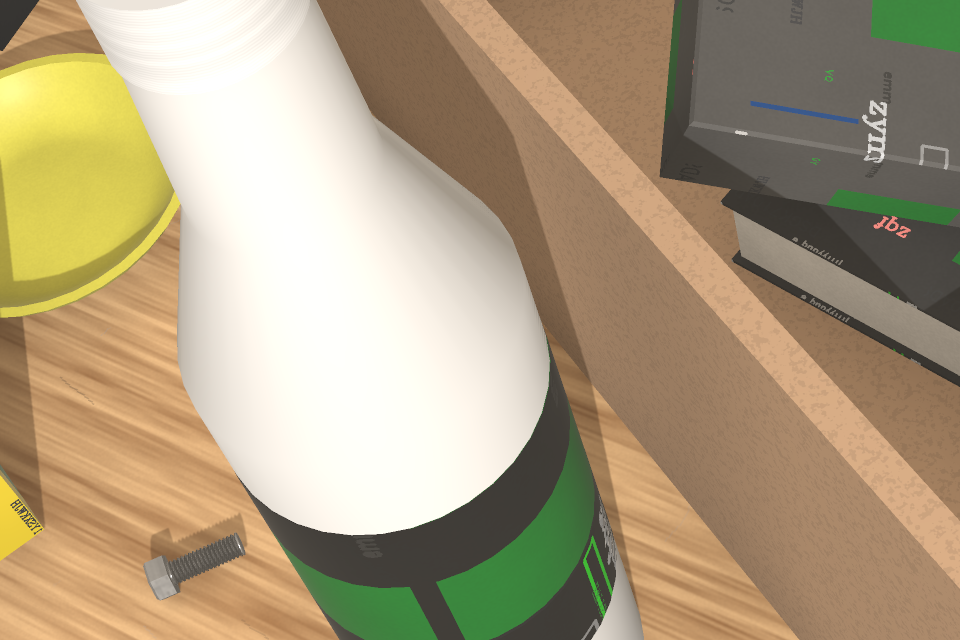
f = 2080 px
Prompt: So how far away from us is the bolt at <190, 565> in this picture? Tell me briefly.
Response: About 48.2 centimetres.

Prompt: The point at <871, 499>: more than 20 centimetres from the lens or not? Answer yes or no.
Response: Yes

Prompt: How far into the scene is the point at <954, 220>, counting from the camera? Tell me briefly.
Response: Roughly 45.4 centimetres from the viewpoint.

